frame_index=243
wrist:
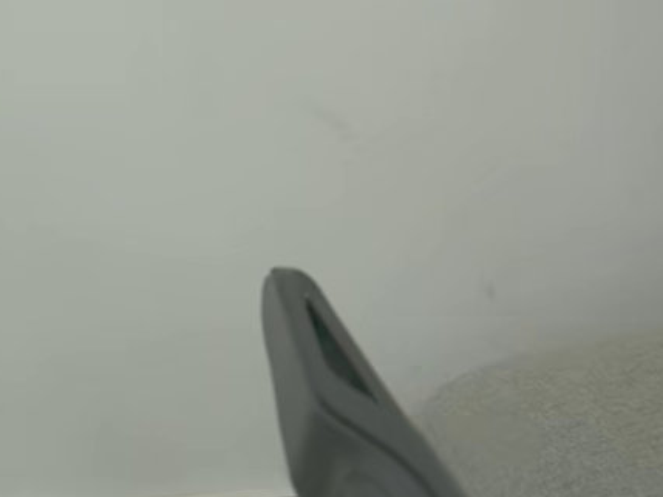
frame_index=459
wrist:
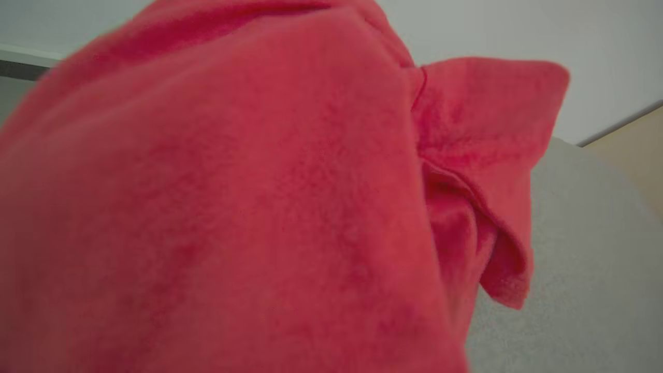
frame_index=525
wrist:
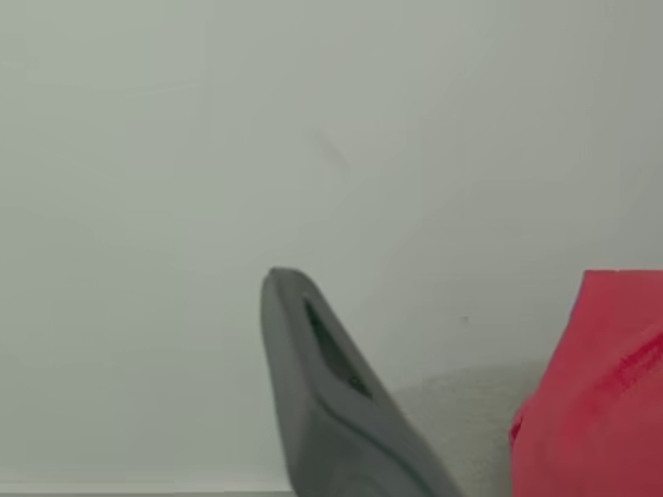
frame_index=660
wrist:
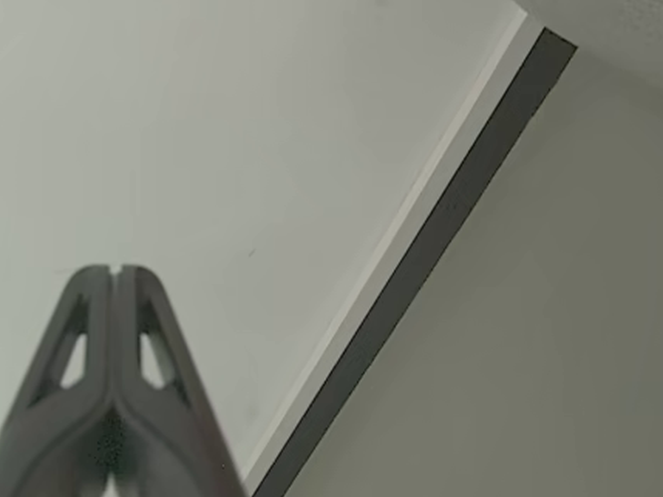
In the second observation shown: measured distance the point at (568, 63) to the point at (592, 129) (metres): 0.28
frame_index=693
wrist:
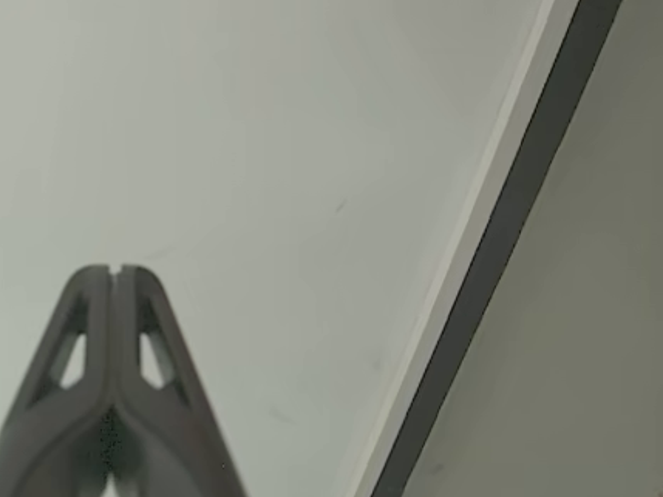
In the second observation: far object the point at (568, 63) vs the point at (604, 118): point at (604, 118)
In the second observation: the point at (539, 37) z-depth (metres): 0.43
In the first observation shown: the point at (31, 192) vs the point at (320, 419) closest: point at (320, 419)
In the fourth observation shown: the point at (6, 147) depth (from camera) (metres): 0.63
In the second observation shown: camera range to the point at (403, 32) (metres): 0.42
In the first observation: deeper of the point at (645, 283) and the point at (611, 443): point at (645, 283)
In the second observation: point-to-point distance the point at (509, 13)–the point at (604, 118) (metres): 0.44
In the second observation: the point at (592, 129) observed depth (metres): 0.62
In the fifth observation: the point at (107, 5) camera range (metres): 0.60
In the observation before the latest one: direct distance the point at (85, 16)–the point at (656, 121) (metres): 0.46
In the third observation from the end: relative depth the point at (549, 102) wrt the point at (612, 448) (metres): 0.38
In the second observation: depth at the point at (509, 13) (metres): 0.39
